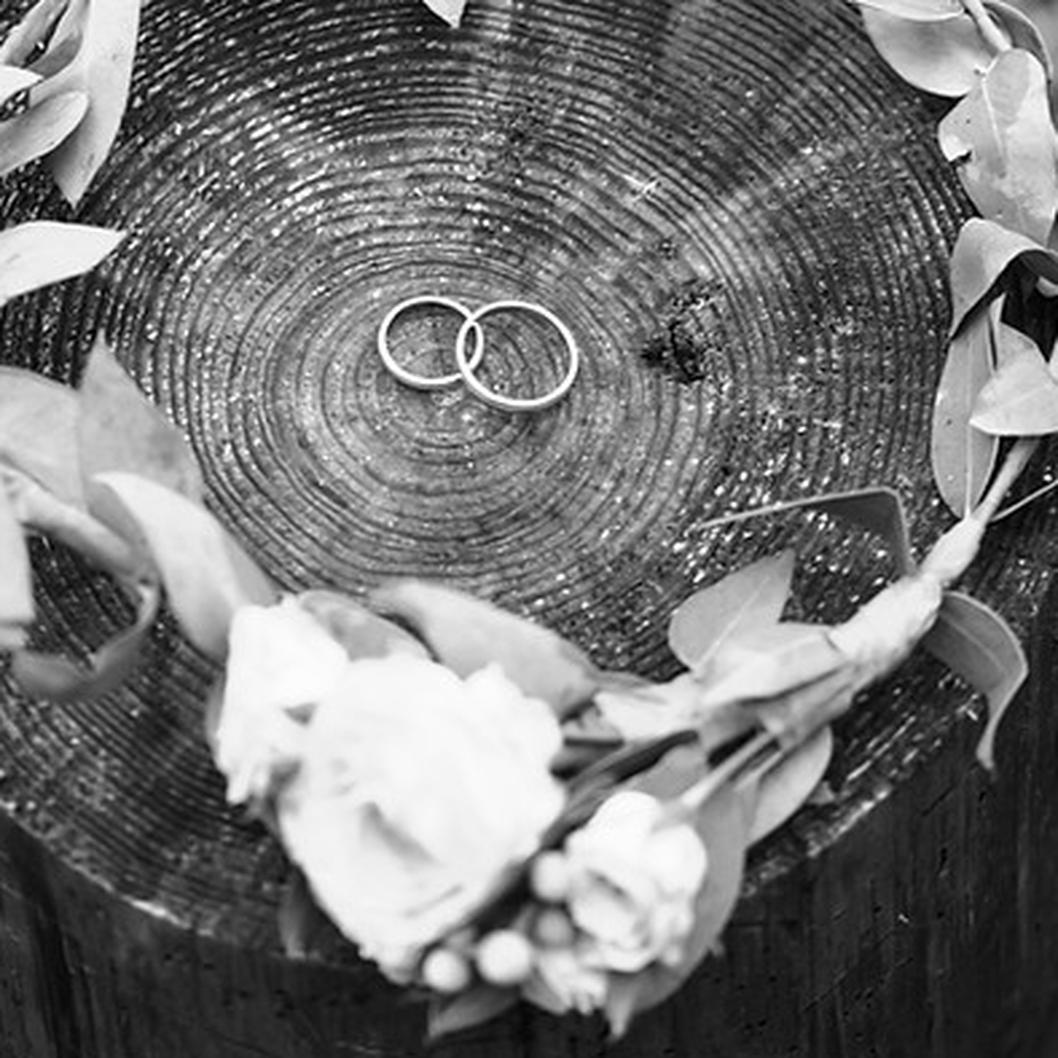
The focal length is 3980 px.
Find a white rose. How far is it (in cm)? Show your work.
Location: (417, 801)
Edge pixels: (347, 933), (490, 669)
Size in the image = √((490 - 347)² + (933 - 669)²) = 300 px
Physical size ≈ 4.4 cm
Depth = focal length × physical size / size in the image = 3980 × 4.4 / 300 = 58.4 cm
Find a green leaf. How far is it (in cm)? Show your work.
Location: (707, 908)
Edge pixels: (618, 1037), (750, 798)
Size in the image = √((750 - 618)² + (1037 - 798)²) = 273 px
Physical size ≈ 4.2 cm
Depth = focal length × physical size / size in the image = 3980 × 4.2 / 273 = 61.2 cm
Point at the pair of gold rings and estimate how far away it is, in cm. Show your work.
Location: (476, 350)
Edge pixels: (377, 334), (575, 366)
Size in the image = √((575 - 377)² + (366 - 334)²) = 201 px
Physical size ≈ 3.4 cm
Depth = focal length × physical size / size in the image = 3980 × 3.4 / 201 = 67.3 cm
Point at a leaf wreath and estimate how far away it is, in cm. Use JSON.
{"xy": [151, 473], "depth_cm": 62.9}
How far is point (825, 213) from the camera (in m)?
0.695
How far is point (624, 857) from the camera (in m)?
0.593
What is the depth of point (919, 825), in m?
0.651
